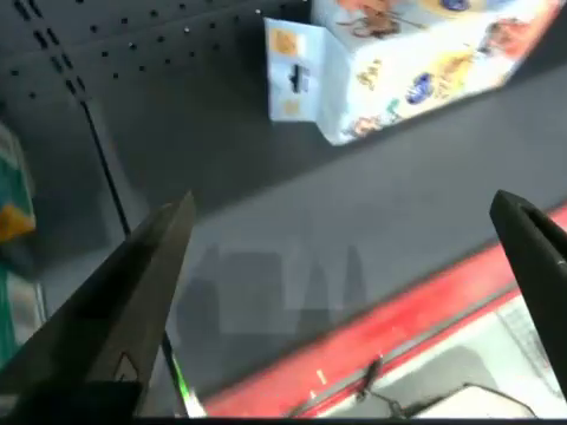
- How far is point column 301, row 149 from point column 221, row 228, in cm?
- 10.4 cm
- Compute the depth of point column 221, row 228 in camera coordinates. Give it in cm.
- 31.6 cm
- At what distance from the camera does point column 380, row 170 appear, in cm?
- 33.8 cm
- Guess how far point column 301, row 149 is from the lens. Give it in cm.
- 35.4 cm
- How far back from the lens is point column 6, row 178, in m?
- 0.302 m
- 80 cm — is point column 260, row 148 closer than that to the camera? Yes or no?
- yes
